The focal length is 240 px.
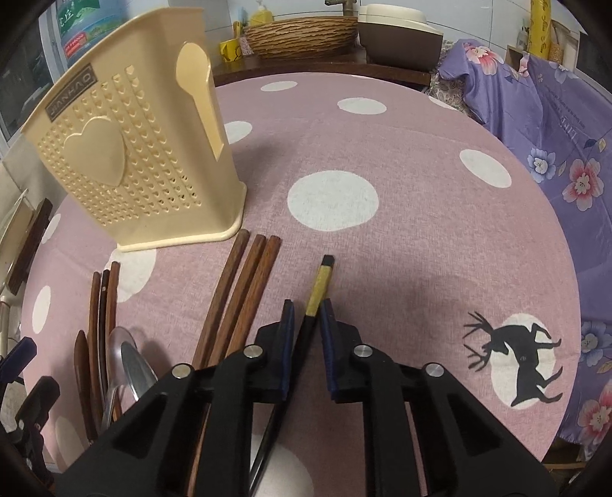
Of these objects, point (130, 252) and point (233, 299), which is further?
point (130, 252)

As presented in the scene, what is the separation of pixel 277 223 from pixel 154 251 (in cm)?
10.8

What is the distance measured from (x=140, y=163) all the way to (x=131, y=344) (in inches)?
4.37

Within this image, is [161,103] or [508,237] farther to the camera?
[508,237]

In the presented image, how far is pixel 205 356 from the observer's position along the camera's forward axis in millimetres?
116

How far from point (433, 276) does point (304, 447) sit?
0.413 ft

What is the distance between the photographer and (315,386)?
0.11 m

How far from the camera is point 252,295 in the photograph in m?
0.13

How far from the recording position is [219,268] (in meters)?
0.15

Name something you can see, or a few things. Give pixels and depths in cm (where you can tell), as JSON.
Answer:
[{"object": "woven basket", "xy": [301, 36]}, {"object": "black chopstick", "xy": [319, 287], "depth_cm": 13.5}]

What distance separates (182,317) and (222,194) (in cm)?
8.5

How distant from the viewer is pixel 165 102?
78 mm

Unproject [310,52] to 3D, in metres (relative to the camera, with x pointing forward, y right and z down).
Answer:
(0.516, 0.010, -0.569)

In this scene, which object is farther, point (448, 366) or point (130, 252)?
point (130, 252)

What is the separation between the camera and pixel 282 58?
1.774 ft

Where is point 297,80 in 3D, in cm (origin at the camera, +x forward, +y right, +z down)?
(38.5, -1.8, -33.2)

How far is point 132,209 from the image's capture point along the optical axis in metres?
0.13

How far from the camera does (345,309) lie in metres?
0.13
